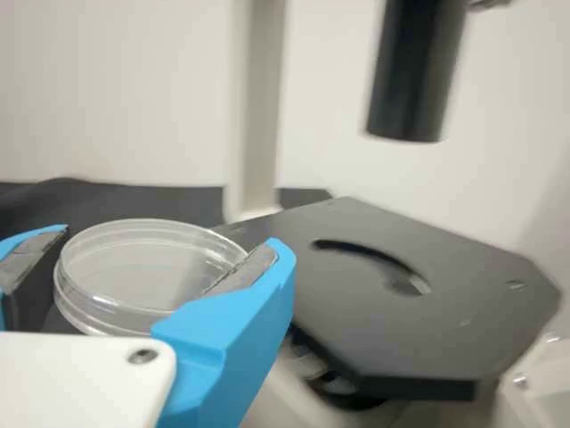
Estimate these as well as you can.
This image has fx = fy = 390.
Assess if the surface at x=313, y=270 is at a larger distance from the camera than the surface at x=240, y=136.
A) Yes
B) No
B)
Relative to the camera, is the surface at x=344, y=338 nearer than the surface at x=235, y=164?
A) Yes
B) No
A)
Compare the depth of the surface at x=370, y=231 and the surface at x=368, y=308; which is closer to the camera?
A) the surface at x=370, y=231
B) the surface at x=368, y=308
B)
Quick one: depth of the surface at x=233, y=127?
A) 296 mm
B) 183 mm
A)
